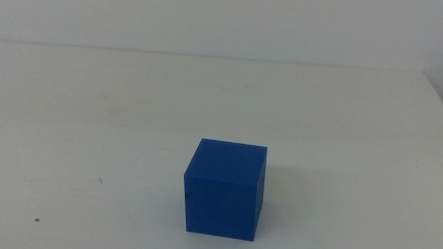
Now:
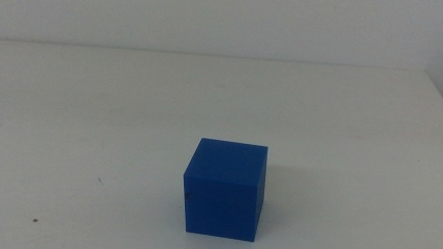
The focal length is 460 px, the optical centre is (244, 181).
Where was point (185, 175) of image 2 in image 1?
[185, 175]
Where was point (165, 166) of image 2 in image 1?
[165, 167]
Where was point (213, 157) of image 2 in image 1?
[214, 157]
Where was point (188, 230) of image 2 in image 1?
[188, 229]
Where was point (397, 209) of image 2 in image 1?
[396, 210]
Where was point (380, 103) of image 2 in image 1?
[379, 104]
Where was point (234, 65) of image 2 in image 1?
[233, 66]
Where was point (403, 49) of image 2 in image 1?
[402, 51]
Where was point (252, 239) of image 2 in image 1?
[252, 238]
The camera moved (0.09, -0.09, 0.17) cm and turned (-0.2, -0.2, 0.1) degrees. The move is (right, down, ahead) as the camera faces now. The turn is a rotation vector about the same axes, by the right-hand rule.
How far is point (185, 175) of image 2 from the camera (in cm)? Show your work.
In image 1: (185, 175)
Lens distortion: small
Without the rotation = (185, 175) rotated by (0.2, 0.2, -0.1) degrees = (187, 173)
Parallax in x = 187 - 185 = 2 px, too small to triangulate
Depth by eye ≈ 30.0 cm
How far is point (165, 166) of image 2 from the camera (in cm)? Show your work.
In image 1: (165, 167)
Lens distortion: small
Without the rotation = (165, 167) rotated by (0.2, 0.2, -0.1) degrees = (167, 166)
Parallax in x = 167 - 165 = 2 px, too small to triangulate
Depth by eye ≈ 39.6 cm
